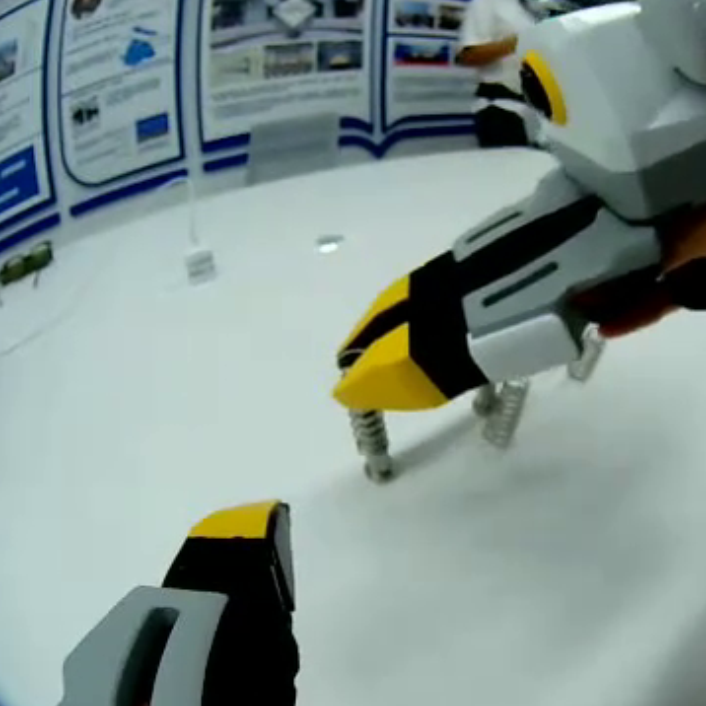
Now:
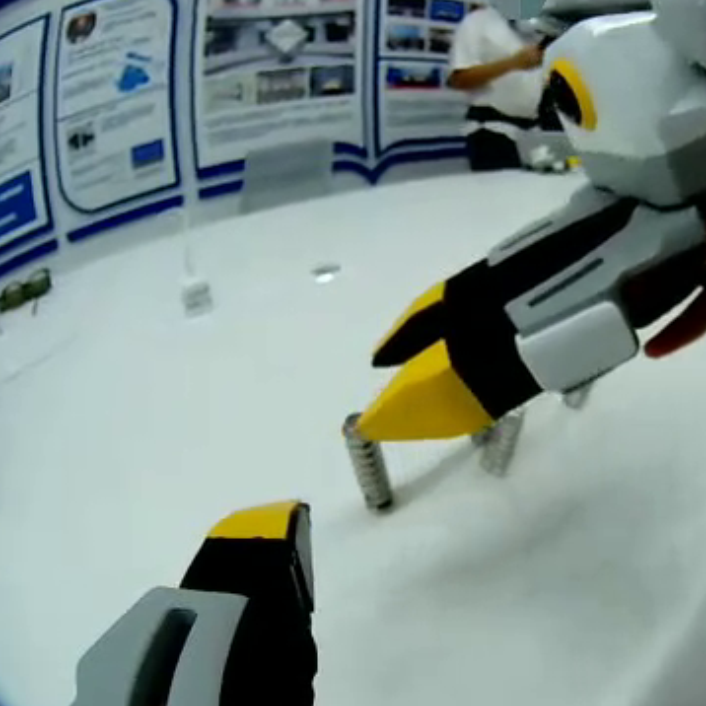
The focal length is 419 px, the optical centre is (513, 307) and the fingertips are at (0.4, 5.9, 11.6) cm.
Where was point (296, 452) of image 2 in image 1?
[292, 427]
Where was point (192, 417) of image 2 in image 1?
[191, 387]
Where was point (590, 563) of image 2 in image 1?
[589, 537]
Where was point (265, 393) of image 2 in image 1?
[265, 363]
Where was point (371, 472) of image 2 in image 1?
[373, 441]
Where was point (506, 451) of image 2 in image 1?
[509, 422]
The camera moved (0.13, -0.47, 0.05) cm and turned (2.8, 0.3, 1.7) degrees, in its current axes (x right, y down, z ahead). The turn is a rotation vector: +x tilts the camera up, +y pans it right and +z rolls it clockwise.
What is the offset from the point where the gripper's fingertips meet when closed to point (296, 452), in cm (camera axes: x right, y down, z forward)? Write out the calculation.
Match in image 1: (292, 427)
Lens distortion: too large to triangulate
Depth ≈ 21.9 cm
Right of the camera ≈ -13.2 cm
Down from the camera ≈ 8.8 cm
Offset = (right, down, depth) - fingertips = (-13.2, 8.8, 21.9) - (0.4, 5.9, 11.6) = (-13.6, 2.9, 10.3) cm
If I closed now, would that point be between the fingertips? no
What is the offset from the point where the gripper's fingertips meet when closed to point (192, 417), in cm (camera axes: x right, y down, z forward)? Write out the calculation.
Match in image 1: (191, 387)
Lens distortion: too large to triangulate
Depth ≈ 23.1 cm
Right of the camera ≈ -23.4 cm
Down from the camera ≈ 8.0 cm
Offset = (right, down, depth) - fingertips = (-23.4, 8.0, 23.1) - (0.4, 5.9, 11.6) = (-23.8, 2.1, 11.5) cm
If I closed now, would that point be between the fingertips? no
